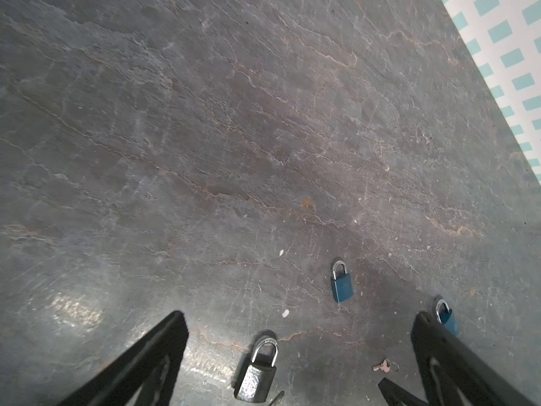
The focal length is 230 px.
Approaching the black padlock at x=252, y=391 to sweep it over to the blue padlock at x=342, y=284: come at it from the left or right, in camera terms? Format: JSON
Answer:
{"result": "left"}
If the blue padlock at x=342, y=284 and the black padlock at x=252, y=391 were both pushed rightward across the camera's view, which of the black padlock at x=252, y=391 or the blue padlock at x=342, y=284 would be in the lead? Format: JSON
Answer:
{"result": "the blue padlock"}
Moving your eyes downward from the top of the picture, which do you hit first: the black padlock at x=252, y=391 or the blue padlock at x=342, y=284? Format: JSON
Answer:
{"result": "the blue padlock"}
